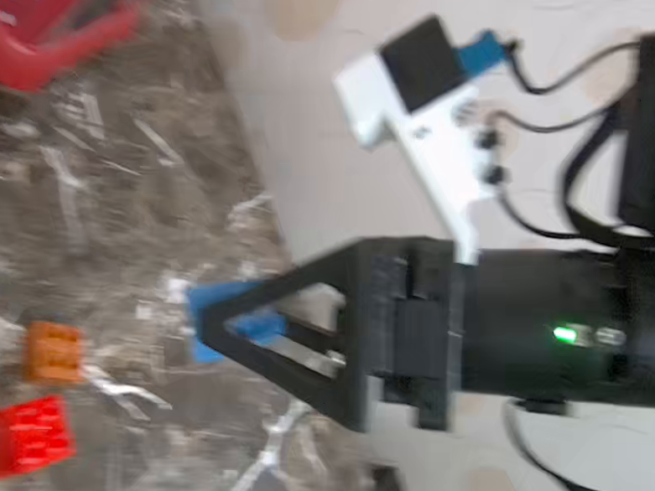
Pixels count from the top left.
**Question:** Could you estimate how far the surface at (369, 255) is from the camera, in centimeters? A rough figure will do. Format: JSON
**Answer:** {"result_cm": 21}

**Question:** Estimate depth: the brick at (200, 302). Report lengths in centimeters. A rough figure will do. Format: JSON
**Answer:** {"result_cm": 24}

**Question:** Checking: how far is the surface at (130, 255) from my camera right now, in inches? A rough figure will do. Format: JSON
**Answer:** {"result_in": 16}

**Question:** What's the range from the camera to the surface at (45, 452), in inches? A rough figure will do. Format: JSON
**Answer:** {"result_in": 10}

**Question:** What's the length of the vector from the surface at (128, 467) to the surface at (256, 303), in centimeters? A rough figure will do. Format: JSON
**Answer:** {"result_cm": 19}

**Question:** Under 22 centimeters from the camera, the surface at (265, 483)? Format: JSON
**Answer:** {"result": false}

